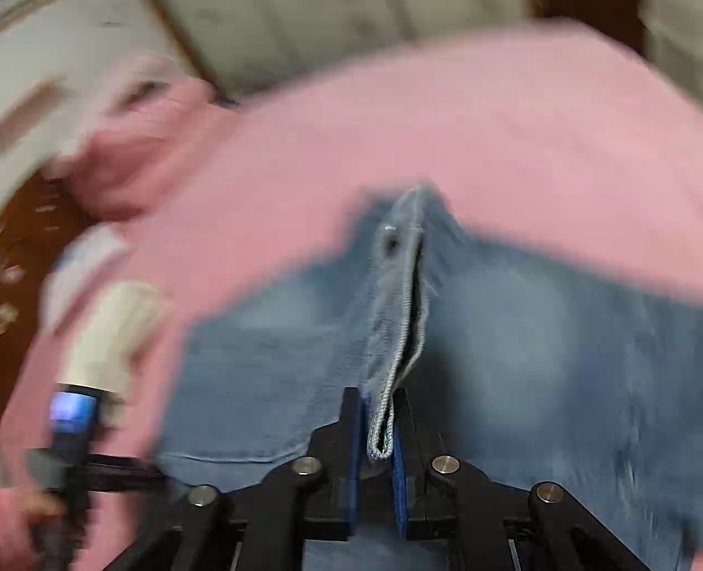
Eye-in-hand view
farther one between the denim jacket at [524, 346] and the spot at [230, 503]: denim jacket at [524, 346]
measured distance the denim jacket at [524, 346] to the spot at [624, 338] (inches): 3.8
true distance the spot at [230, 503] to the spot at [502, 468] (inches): 8.2
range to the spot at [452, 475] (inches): 2.8
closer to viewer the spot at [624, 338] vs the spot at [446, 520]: spot at [446, 520]
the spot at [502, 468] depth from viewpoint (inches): 7.9
